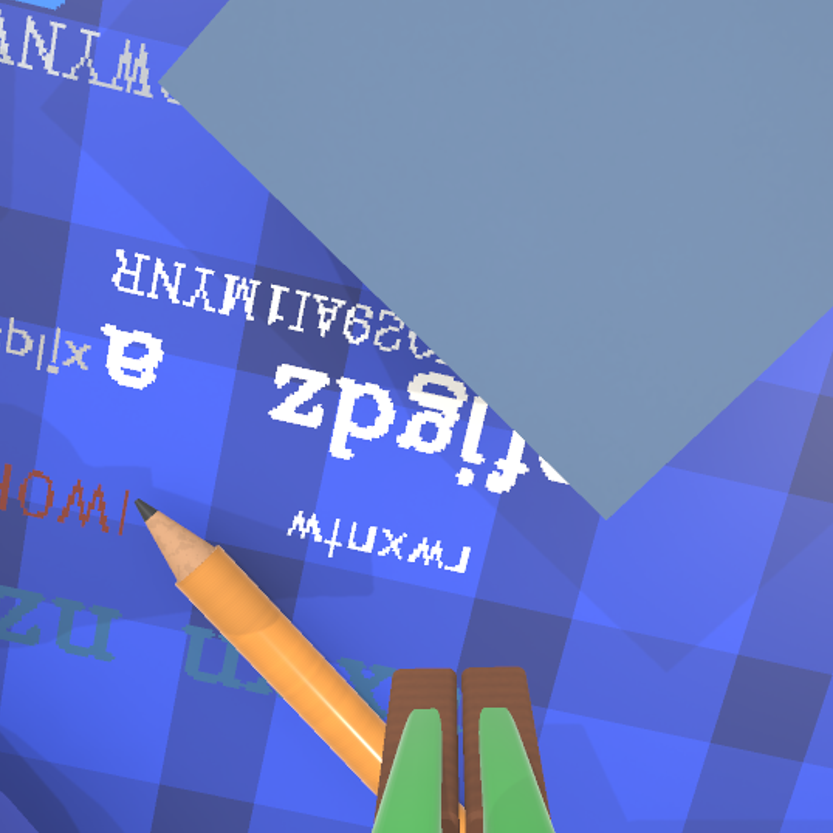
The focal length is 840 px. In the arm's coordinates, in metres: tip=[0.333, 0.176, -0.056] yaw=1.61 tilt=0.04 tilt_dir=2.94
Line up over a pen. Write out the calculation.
Pen: pixel (273, 646)
Where the gripper would land: (455, 589)
Gap right in the picture ≈ -0.031 m
Gap up in the picture ≈ -0.006 m
Picture right, in the arm's axes = (cos(yaw), sin(yaw)) = (cos(1.61), sin(1.61)) = (-0.039, 0.999)
Picture up, in the arm's axes = (-sin(yaw), cos(yaw)) = (-0.999, -0.039)
Move = gap right × picture right + gap up × picture up = -0.031 × (-0.039, 0.999) + (-0.006) × (-0.999, -0.039) = (0.007, -0.031) m
New position = tip + move = (0.333, 0.176) + (0.007, -0.031) = (0.340, 0.145) m
Distance to move = √(0.007² + (-0.031)²) = 0.032 m
Already lined up (within 0.02 m)? 0.032 ≥ 0.02, so no
